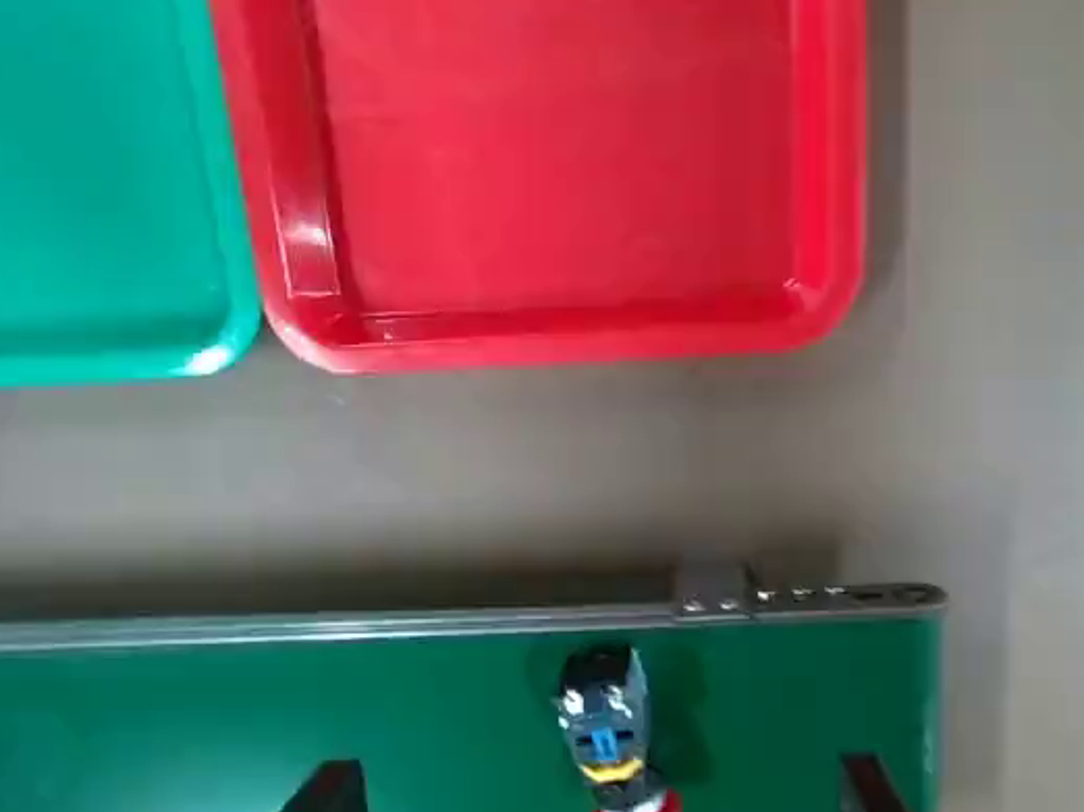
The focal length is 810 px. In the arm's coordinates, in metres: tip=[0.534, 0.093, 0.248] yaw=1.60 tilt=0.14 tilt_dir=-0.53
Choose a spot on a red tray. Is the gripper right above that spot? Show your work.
Red tray: at (505, 171)
Spot straight below the gripper: (673, 477)
Error right in the picture ~ -0.075 m
Error up in the picture ~ 0.142 m
Picture right, in the arm's axes = (cos(yaw), sin(yaw)) = (cos(1.60), sin(1.60)) = (-0.029, 1.000)
Picture up, in the arm's axes = (-sin(yaw), cos(yaw)) = (-1.000, -0.029)
Move = error right * picture right + error up * picture up = -0.075 * (-0.029, 1.000) + 0.142 * (-1.000, -0.029) = (-0.140, -0.079) m
Target = tip + move = (0.534, 0.093) + (-0.140, -0.079) = (0.394, 0.014) m
Length of the move = sqrt((-0.140)**2 + (-0.079)**2) = 0.161 m
Lined up (within 0.02 m)? 0.161 >= 0.02, so no
